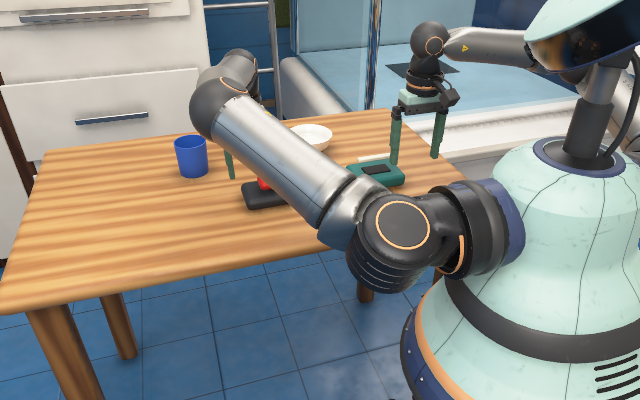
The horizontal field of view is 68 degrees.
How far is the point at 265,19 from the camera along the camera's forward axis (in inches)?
126.80

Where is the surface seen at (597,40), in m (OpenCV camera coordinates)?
(0.234, -0.135, 0.402)

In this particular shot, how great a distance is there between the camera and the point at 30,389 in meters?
1.540

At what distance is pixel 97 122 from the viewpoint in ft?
5.846

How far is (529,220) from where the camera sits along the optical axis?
0.546 m

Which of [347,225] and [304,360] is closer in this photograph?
[347,225]

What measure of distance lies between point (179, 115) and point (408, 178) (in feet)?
3.680

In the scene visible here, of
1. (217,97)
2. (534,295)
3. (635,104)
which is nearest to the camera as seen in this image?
(635,104)

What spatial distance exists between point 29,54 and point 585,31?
5.837ft

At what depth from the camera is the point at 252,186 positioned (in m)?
1.050

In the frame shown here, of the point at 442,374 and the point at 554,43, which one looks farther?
the point at 442,374

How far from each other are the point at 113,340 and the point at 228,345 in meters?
0.415

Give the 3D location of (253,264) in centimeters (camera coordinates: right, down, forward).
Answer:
(-12.8, 12.4, 91.6)

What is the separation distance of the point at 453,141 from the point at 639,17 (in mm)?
1783

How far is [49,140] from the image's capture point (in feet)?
5.897

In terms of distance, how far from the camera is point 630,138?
733 mm

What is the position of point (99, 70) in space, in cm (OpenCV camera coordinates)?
(-80.4, -47.2, 173.9)

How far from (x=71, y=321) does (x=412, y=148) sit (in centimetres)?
88.7

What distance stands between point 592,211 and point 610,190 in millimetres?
32

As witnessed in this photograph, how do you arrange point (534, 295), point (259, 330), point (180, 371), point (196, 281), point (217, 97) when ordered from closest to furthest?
point (534, 295) → point (217, 97) → point (180, 371) → point (259, 330) → point (196, 281)

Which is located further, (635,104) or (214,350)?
(214,350)

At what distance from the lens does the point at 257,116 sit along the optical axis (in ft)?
1.989

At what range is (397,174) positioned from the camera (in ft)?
3.578
